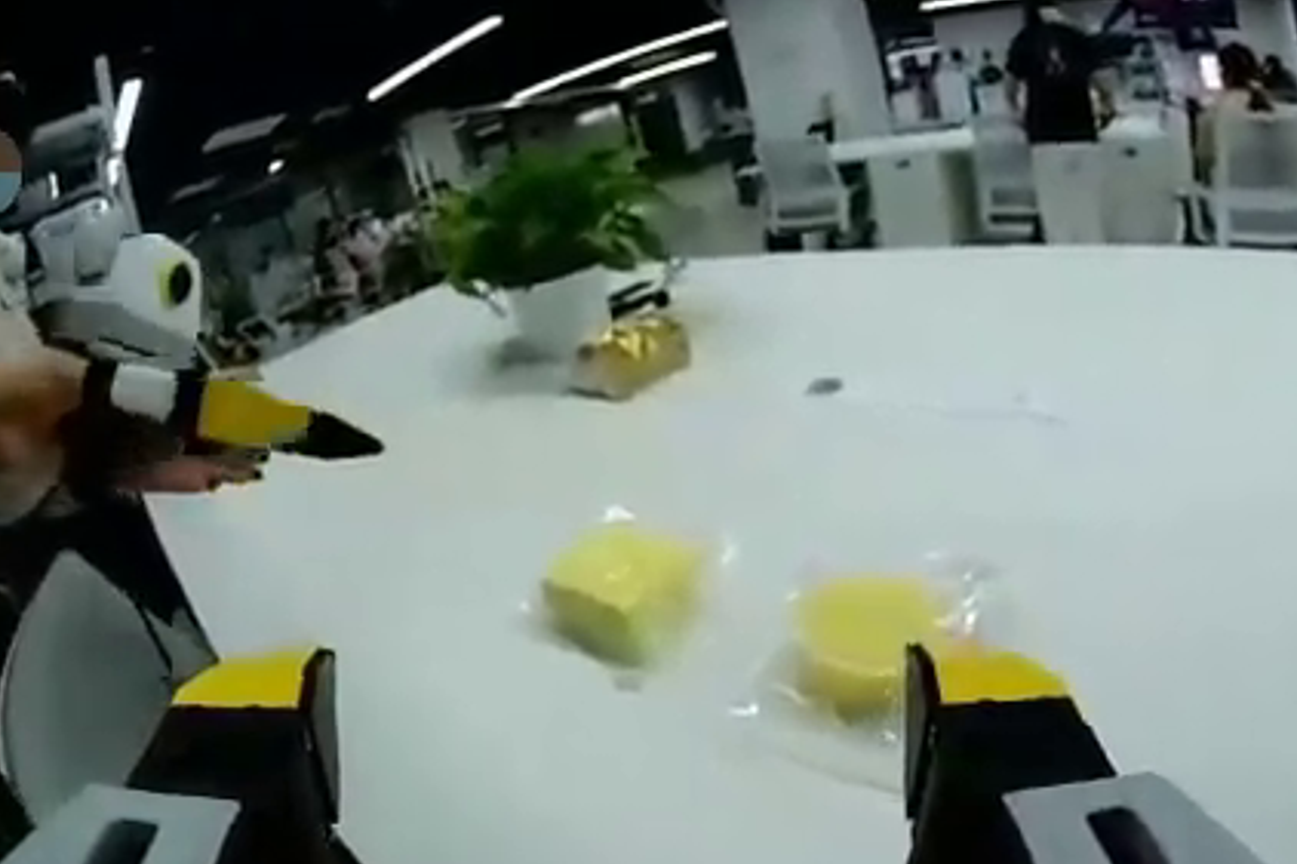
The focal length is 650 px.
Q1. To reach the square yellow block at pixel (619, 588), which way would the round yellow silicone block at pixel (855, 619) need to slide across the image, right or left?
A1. Left.

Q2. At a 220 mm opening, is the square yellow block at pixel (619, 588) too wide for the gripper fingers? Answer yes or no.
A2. No.

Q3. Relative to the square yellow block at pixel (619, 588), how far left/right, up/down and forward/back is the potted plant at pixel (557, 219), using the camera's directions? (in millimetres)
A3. Left 87 mm, up 348 mm and forward 510 mm.

